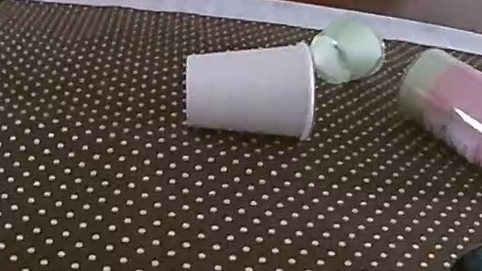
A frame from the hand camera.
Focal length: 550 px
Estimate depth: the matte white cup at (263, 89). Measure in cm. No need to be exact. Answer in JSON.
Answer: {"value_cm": 38}
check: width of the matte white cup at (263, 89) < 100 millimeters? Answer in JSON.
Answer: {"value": true}
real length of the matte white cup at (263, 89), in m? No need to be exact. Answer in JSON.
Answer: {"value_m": 0.09}
